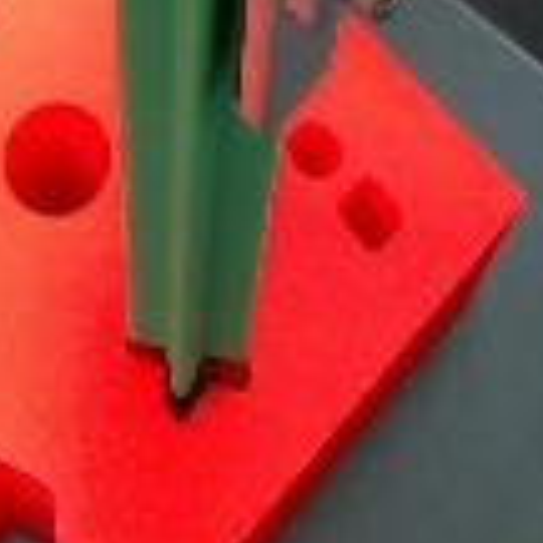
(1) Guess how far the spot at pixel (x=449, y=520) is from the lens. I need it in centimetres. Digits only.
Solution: 28.5
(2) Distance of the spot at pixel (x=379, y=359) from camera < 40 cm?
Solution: yes
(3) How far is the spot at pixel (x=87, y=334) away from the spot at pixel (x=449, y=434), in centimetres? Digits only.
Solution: 13.7
